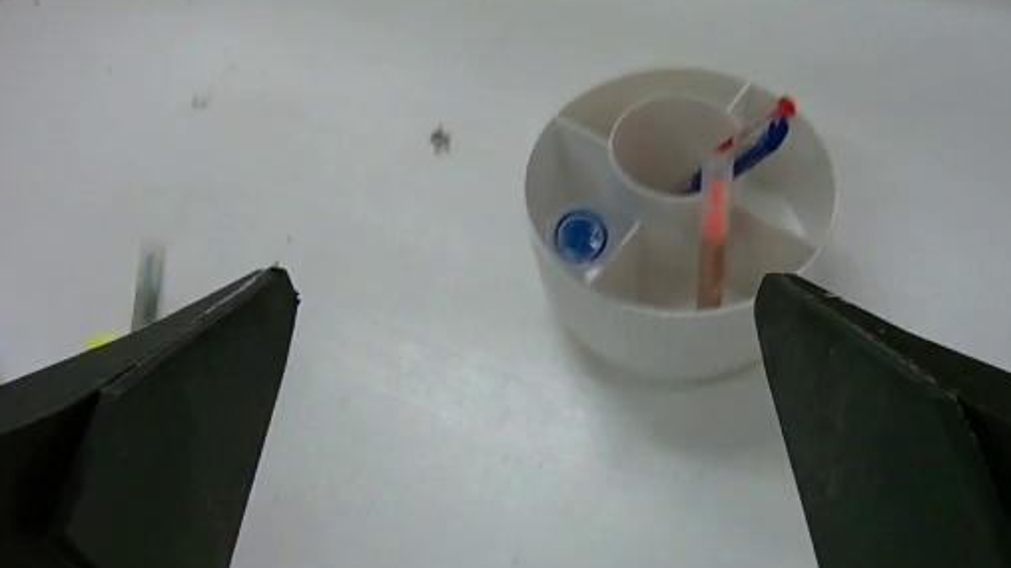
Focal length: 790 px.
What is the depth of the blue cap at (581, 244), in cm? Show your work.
Actual size ≈ 2.4 cm
Opposite edges: (581, 210), (581, 264)
Size in pixels = 264 − 210 = 54 px
Distance = focal length × actual size / size in pixels = 790 × 2.4 / 54 = 35.1 cm
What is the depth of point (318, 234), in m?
0.500
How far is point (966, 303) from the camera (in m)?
0.414
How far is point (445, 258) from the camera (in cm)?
47.6
